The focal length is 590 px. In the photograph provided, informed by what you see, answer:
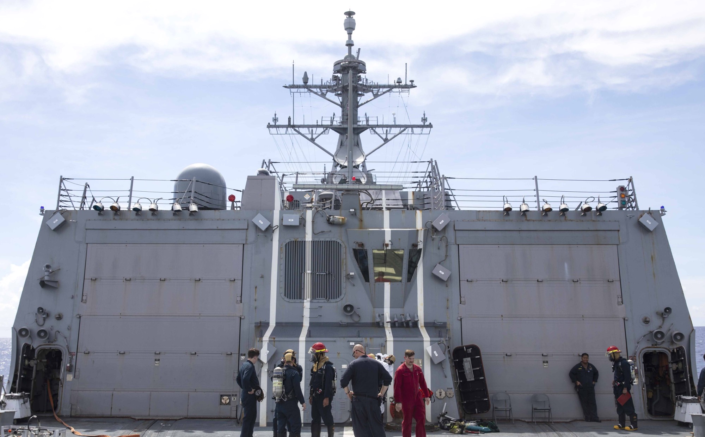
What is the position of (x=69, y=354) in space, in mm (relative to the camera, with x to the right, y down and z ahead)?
(-5620, 2696, 11656)

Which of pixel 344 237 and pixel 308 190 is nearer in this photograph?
pixel 344 237

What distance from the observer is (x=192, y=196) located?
496 inches

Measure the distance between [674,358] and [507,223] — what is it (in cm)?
415

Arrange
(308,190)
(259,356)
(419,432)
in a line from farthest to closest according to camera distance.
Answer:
(308,190)
(259,356)
(419,432)

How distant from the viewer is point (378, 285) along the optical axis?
11.8 metres

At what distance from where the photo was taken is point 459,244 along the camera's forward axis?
1213 cm

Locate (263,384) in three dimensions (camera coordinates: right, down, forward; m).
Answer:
(-1.63, 3.03, 10.70)

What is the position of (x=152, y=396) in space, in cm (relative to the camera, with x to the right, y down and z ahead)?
(-390, 347, 1141)

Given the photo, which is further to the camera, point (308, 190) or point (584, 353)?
point (308, 190)

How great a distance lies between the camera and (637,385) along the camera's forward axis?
451 inches

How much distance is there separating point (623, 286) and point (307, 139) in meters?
10.8

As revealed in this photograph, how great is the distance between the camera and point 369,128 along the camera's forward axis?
19062 mm

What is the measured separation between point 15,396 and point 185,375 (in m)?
2.94

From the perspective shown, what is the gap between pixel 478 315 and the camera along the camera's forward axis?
11.8 m

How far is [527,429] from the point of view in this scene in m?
10.4

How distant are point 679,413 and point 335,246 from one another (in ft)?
23.3

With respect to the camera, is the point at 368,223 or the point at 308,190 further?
the point at 308,190

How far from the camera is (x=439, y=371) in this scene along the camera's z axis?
10.9 meters

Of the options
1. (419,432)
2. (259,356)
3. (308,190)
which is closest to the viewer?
(419,432)

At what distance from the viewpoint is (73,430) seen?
395 inches

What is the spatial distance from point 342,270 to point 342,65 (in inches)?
356

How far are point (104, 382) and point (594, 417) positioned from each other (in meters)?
9.50
